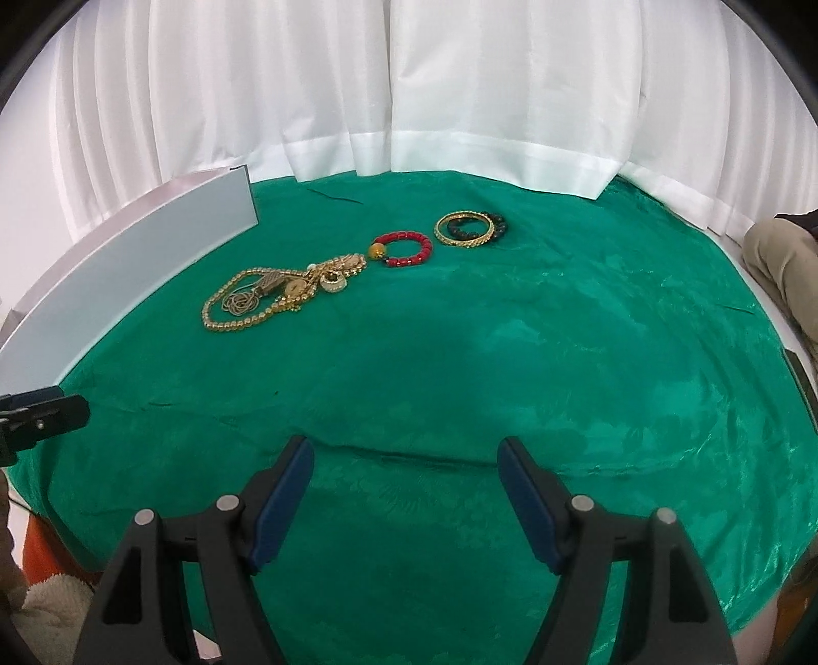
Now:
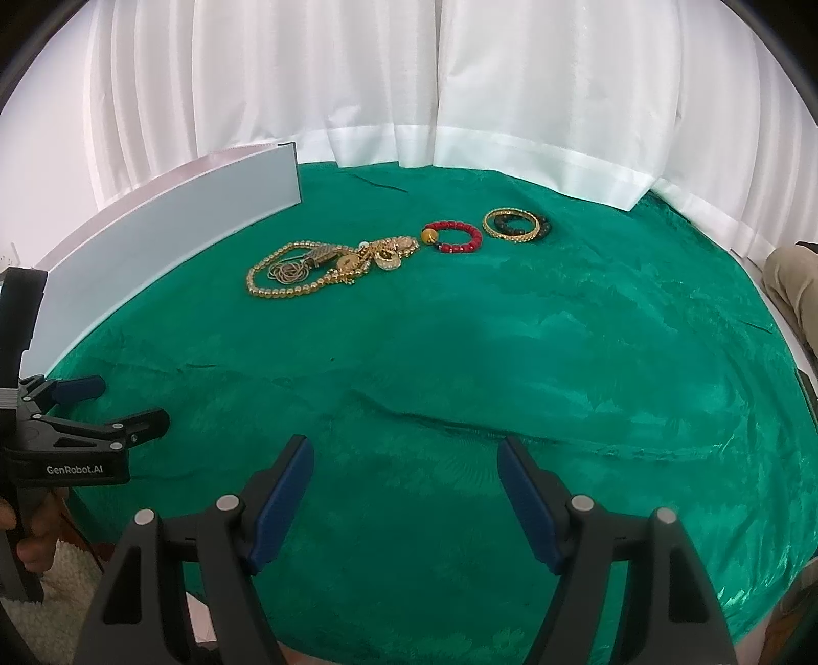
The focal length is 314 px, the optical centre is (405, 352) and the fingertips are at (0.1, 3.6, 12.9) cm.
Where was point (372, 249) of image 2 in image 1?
[318, 272]
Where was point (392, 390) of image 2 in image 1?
[329, 422]
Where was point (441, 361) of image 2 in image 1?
[378, 389]
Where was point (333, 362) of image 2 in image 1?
[276, 396]
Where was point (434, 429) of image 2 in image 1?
[370, 459]
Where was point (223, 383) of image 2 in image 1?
[178, 421]
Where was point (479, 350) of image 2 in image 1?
[419, 372]
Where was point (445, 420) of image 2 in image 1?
[380, 450]
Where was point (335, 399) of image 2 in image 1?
[276, 435]
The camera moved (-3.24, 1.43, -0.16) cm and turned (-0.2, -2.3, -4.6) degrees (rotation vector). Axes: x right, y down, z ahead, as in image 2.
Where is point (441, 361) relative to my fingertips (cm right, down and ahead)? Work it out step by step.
In image 1: (378, 389)
Lens distortion: small
With the camera's turn undone = (378, 389) rotated by (0.2, 2.3, 4.6) degrees = (388, 386)
Parallax in x = 388 - 441 = -53 px
Pixels from centre = 388 - 405 = -17 px
Depth = (focal length * move right - pixels from centre * move ahead) / parallax = (314 * (-3.24) - (-17) * (-0.16)) / (-53) = (-1017.36 - 2.72) / (-53) = -1020.08 / (-53) = 19.2 cm
Right of the camera = (x - centre x) * depth / focal length = (441 - 405) * 19.2 / 314 = 2.2 cm
Down from the camera = (y - centre y) * depth / focal length = (361 - 352) * 19.2 / 314 = 0.6 cm
From the fingertips = (right, down, depth) - fingertips = (2.2, 0.6, 19.2) - (0.1, 3.6, 12.9) = (2.1, -3.0, 6.3) cm
Between the fingers? no
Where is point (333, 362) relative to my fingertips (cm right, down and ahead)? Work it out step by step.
In image 1: (276, 396)
Lens distortion: too large to triangulate
Depth by eye ~ 19.4 cm
Right of the camera = (x - centre x) * depth / focal length = (333 - 405) * 19.4 / 314 = -4.4 cm
Down from the camera = (y - centre y) * depth / focal length = (362 - 352) * 19.4 / 314 = 0.6 cm
From the fingertips = (right, down, depth) - fingertips = (-4.4, 0.6, 19.4) - (0.1, 3.6, 12.9) = (-4.5, -3.0, 6.5) cm
Between the fingers? no
